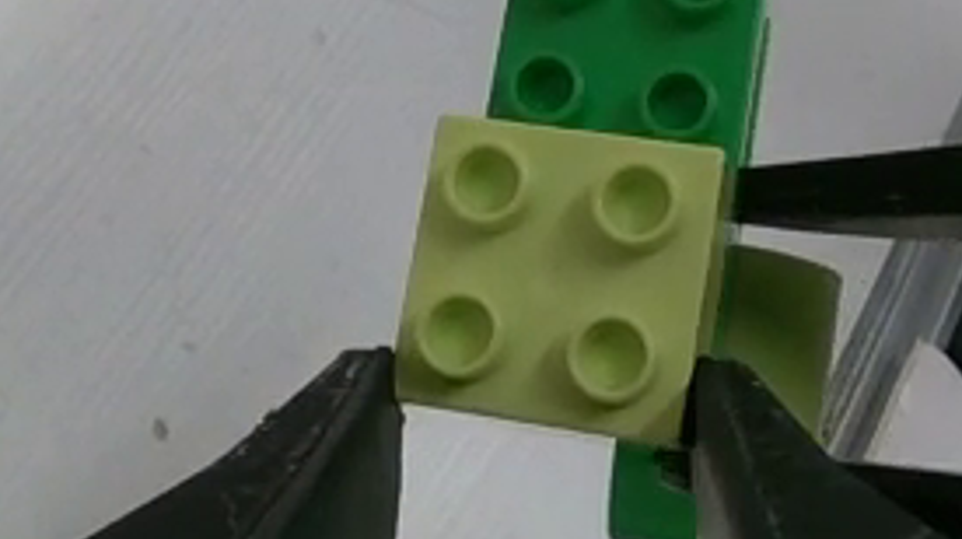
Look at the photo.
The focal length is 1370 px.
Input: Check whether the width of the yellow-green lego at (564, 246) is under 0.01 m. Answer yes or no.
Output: No
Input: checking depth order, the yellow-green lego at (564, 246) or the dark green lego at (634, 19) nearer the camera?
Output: yellow-green lego
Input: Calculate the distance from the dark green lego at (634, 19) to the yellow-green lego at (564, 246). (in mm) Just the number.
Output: 36
